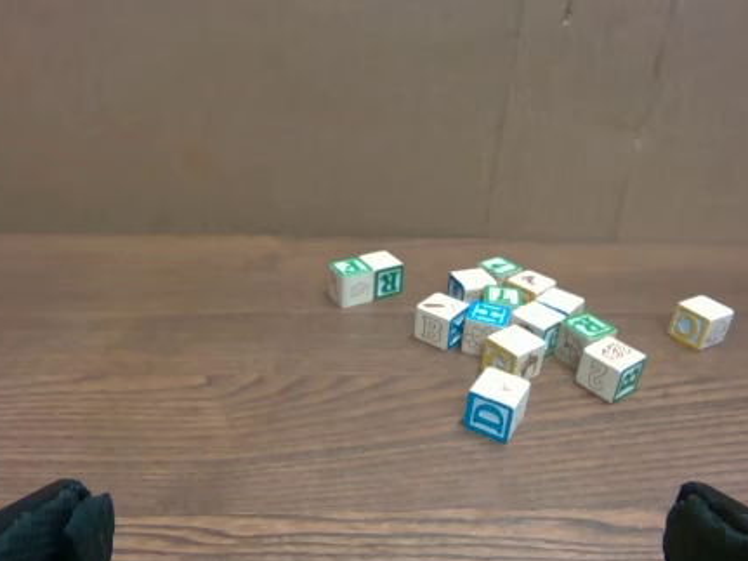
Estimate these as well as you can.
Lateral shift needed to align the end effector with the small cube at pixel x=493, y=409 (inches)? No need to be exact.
right by 3 inches

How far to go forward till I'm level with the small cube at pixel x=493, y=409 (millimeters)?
about 211 millimeters

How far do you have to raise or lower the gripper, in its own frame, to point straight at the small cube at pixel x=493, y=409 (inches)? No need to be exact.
down by 5 inches

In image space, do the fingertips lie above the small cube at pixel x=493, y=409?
no

